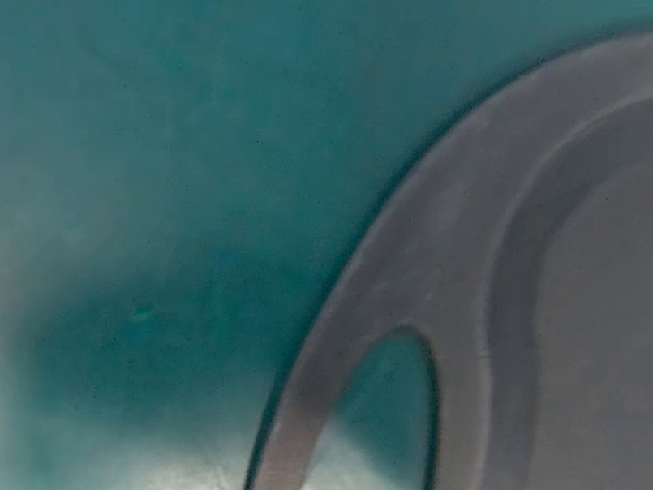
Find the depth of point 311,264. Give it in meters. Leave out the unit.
0.101
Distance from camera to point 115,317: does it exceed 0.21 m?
no
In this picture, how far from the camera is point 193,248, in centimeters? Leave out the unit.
9.6
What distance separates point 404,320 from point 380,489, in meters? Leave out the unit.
0.035
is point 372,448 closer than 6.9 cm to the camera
no
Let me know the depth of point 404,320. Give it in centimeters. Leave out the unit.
10.7
